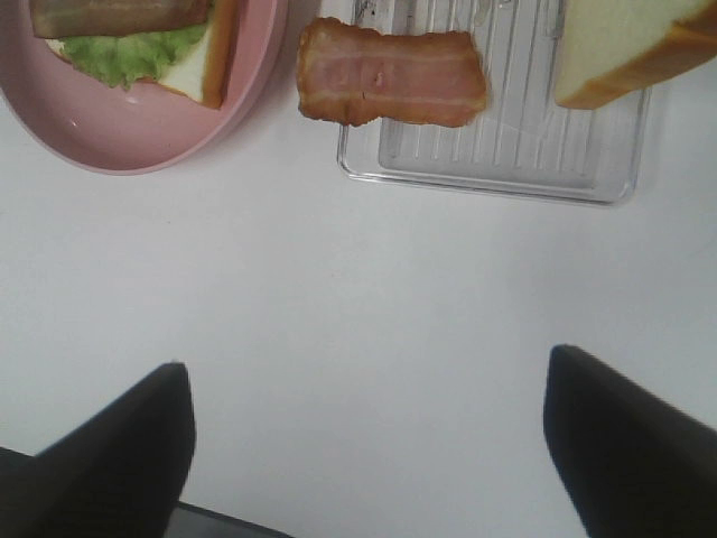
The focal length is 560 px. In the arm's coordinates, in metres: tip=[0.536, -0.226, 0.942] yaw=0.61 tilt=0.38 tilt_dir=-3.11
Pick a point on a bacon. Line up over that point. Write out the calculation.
Bacon: pixel (392, 76)
Going straight down, the gripper lands at: (464, 251)
Gap right in the picture: about -0.037 m
Gap up in the picture: about 0.090 m
Picture right, in the arm's axes = (cos(yaw), sin(yaw)) = (cos(0.61), sin(0.61)) = (0.820, 0.573)
Picture up, in the arm's axes = (-sin(yaw), cos(yaw)) = (-0.573, 0.820)
Move = gap right * picture right + gap up * picture up = -0.037 * (0.820, 0.573) + 0.090 * (-0.573, 0.820) = (-0.082, 0.053) m
New position = tip + move = (0.536, -0.226) + (-0.082, 0.053) = (0.454, -0.173) m
Length of the move = sqrt((-0.082)^2 + 0.053^2) = 0.098 m
Lined up before moving (within 0.02 m)? 0.098 >= 0.02, so no
